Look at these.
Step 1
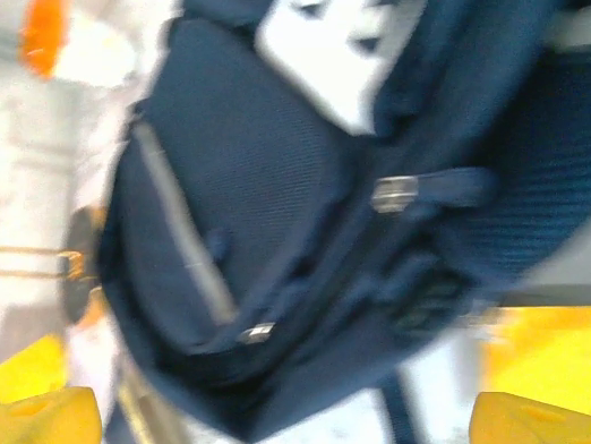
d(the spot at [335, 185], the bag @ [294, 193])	20 mm
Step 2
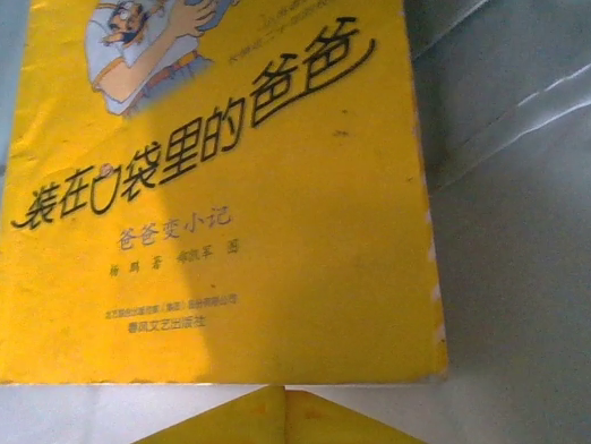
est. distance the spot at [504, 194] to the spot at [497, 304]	30 mm
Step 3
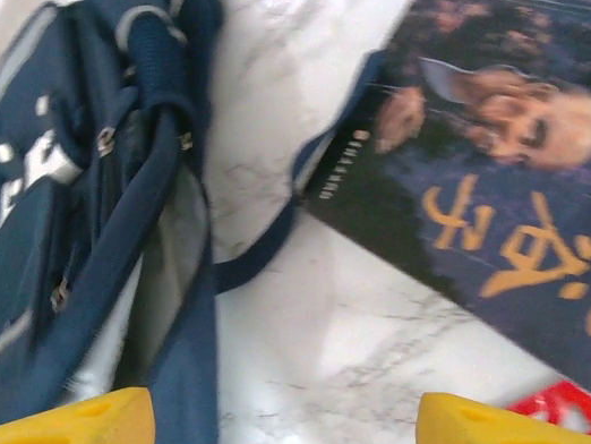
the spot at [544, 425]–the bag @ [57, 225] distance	270 mm
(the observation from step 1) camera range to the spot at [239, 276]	226 mm
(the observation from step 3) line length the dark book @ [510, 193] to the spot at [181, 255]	171 mm
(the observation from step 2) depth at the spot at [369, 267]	95 mm
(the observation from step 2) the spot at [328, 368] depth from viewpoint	94 mm
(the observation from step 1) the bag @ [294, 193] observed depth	201 mm
